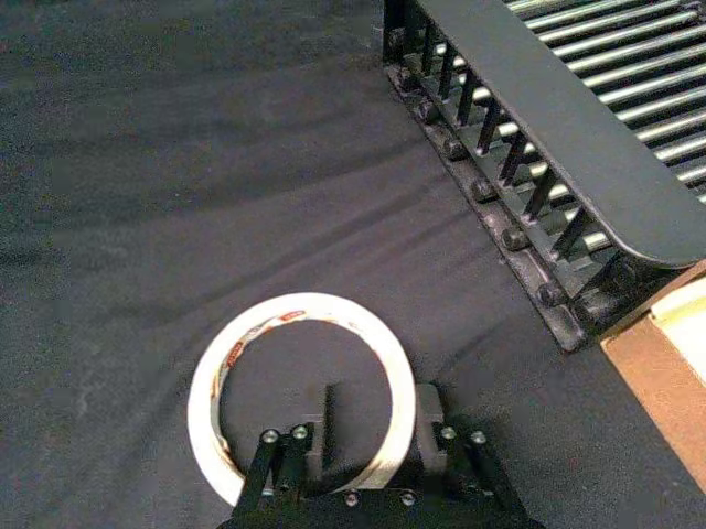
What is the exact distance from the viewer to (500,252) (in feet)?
0.704

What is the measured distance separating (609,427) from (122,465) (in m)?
0.198

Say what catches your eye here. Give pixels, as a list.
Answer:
- wide white tape ring [300, 308]

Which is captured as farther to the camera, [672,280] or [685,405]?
[685,405]

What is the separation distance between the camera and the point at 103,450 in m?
0.179

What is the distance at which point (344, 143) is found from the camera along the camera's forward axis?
257mm

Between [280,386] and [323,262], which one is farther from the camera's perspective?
[323,262]

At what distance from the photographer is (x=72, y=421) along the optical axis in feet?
0.611

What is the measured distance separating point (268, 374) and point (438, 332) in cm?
7.8

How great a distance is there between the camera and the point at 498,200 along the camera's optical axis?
0.221m

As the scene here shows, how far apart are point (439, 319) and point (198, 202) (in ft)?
0.480

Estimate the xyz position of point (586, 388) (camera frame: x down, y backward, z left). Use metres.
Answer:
(0.049, -0.180, -0.096)

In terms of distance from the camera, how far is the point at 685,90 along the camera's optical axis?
0.854 ft

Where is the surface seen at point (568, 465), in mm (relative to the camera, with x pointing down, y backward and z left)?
(75, -166, -82)

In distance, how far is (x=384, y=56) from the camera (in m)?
0.282

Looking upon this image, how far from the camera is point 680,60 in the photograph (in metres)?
0.265

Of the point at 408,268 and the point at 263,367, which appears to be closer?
the point at 263,367

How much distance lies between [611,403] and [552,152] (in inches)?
4.36
